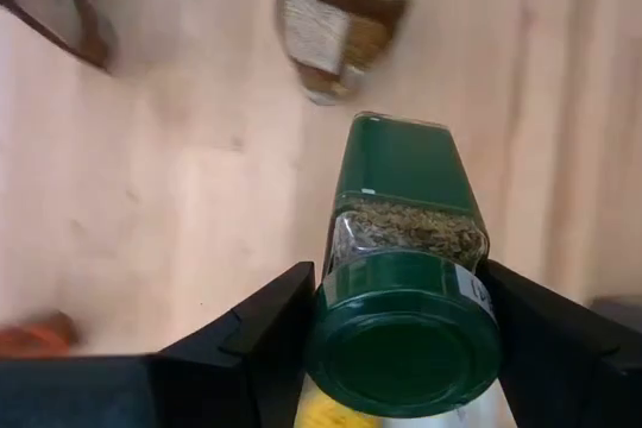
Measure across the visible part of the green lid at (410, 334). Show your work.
Physical size ≈ 3.9 cm
Edges: (310, 334), (497, 334)
Size in pixels = 497 − 310 = 187 px
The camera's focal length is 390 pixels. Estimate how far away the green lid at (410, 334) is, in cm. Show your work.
Depth = focal length × physical size / size in pixels = 390 × 3.9 / 187 = 8.1 cm
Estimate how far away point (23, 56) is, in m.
0.312
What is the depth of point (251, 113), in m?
0.331
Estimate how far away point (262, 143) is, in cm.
33.3
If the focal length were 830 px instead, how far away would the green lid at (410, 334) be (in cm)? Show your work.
Depth = focal length × physical size / size in pixels = 830 × 3.9 / 187 = 17.3 cm
